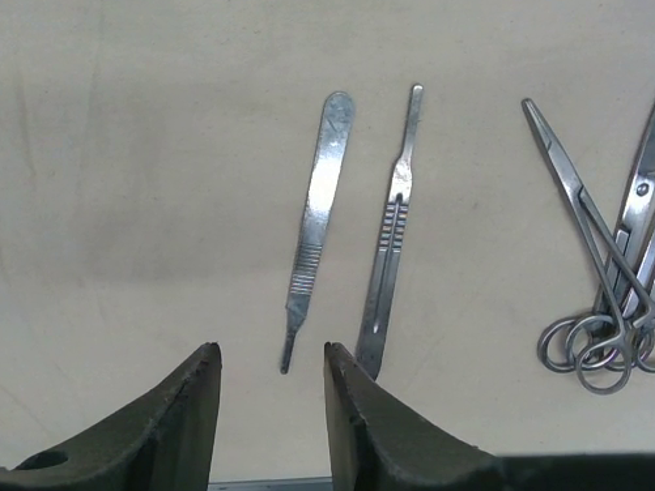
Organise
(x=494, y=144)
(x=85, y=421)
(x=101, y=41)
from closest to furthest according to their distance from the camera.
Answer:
(x=101, y=41), (x=494, y=144), (x=85, y=421)

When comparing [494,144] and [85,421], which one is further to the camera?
[85,421]

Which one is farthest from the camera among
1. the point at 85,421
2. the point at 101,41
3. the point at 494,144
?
the point at 85,421

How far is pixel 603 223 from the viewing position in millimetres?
214

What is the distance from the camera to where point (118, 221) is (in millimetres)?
203

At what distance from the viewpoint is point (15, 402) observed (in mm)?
231

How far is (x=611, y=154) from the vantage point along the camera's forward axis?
0.207 metres

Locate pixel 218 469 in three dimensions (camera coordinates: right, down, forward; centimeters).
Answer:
(-5.6, 11.5, 25.3)

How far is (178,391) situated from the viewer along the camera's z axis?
10.1 cm

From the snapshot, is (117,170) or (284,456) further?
(284,456)

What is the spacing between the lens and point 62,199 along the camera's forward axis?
0.198 m

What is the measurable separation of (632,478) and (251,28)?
181mm

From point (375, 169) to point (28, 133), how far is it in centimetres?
13.4

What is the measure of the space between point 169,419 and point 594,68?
0.192 meters

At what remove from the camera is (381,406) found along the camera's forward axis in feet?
0.307

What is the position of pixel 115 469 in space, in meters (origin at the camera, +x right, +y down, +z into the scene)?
(-0.027, 0.028, 0.061)

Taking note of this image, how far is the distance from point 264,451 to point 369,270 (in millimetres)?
110

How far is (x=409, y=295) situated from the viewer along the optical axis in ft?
0.736

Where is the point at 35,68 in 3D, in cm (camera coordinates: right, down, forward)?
(-10.6, -6.4, 18.1)

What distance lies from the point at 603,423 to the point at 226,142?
0.745ft

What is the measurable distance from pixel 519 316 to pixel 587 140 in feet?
0.260

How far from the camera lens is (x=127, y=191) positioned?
0.654ft
